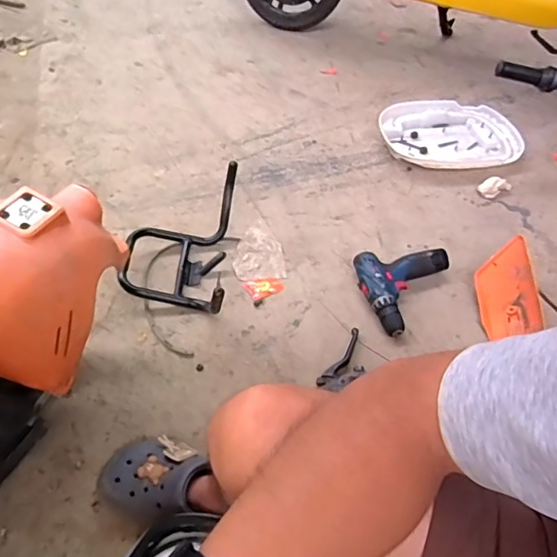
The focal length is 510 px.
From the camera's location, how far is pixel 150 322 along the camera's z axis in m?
0.910

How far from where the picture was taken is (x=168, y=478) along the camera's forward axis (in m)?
0.676

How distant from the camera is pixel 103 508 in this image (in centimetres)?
70.4

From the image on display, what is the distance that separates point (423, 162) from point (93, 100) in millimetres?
874

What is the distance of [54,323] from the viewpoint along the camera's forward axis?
55.7 centimetres

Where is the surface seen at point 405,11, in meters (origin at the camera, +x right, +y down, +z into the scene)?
(0.443, -0.930, 1.774)

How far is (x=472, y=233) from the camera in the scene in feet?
3.593

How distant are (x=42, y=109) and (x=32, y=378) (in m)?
0.994

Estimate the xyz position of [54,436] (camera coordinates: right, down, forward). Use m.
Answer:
(-0.341, 0.240, 0.776)

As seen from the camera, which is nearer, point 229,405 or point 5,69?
point 229,405

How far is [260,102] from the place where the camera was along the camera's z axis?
4.554ft

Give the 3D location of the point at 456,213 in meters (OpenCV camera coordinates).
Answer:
(0.394, -0.144, 1.132)

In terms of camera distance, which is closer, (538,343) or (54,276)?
(538,343)

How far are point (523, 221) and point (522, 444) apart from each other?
100.6 cm

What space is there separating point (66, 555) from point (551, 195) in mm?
1181

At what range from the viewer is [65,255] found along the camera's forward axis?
572mm

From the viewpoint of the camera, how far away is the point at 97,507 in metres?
0.707

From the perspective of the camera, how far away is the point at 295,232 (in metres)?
1.078

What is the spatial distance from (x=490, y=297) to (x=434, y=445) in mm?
763

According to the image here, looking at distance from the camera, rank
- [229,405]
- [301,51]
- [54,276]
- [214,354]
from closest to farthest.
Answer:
[229,405] → [54,276] → [214,354] → [301,51]

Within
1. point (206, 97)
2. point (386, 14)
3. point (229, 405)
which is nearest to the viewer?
point (229, 405)

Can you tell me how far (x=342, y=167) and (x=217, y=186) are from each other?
0.305 metres

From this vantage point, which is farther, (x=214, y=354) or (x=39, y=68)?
(x=39, y=68)
